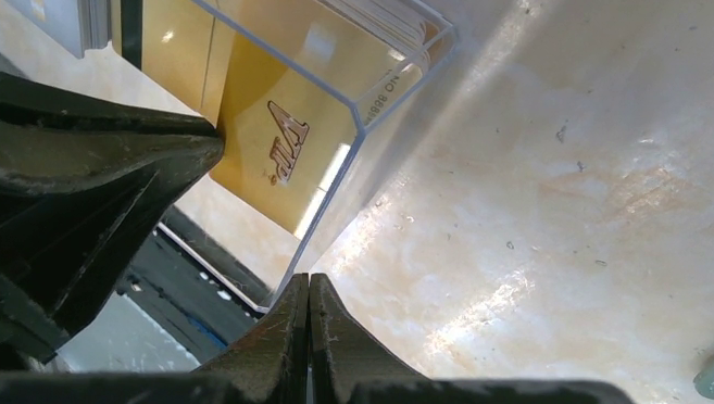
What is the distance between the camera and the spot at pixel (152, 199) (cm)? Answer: 14.1 cm
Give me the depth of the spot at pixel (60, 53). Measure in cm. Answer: 25.4 cm
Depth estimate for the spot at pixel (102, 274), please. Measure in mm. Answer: 133 mm
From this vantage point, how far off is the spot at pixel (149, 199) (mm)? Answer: 140 mm
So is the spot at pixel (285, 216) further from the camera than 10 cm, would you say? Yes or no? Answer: yes
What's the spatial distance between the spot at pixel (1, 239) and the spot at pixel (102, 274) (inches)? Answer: 1.6 in
